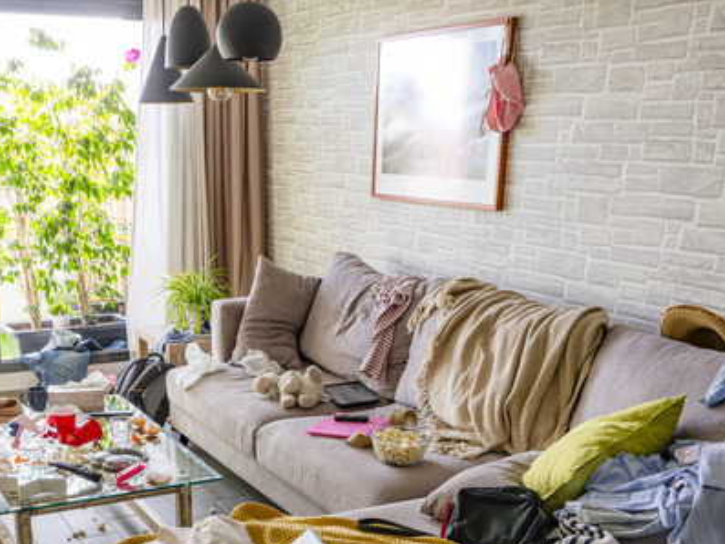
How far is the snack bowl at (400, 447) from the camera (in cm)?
289.5
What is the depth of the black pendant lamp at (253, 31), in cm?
276.8
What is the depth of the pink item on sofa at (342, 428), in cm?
328.2
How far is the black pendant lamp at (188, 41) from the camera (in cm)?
320.5
